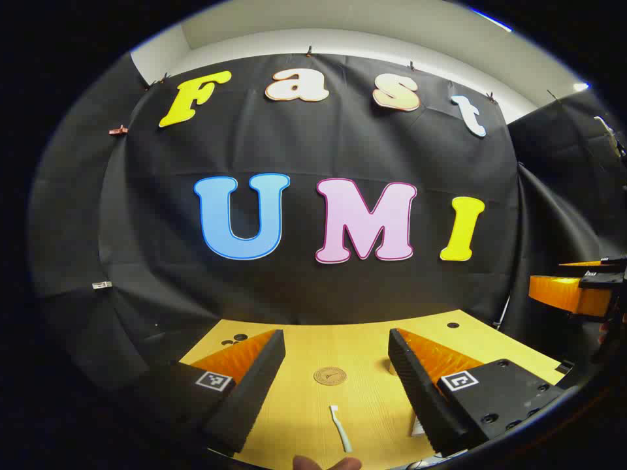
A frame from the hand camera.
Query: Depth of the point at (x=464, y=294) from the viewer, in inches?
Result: About 28.6 in.
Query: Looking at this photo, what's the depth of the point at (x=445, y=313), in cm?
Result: About 75.4 cm.
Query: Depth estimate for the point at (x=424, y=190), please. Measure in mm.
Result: About 661 mm.
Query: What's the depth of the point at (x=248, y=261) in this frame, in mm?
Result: About 699 mm.
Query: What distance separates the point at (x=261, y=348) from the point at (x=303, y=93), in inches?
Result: About 32.6 in.
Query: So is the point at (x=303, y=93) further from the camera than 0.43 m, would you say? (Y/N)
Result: Y.
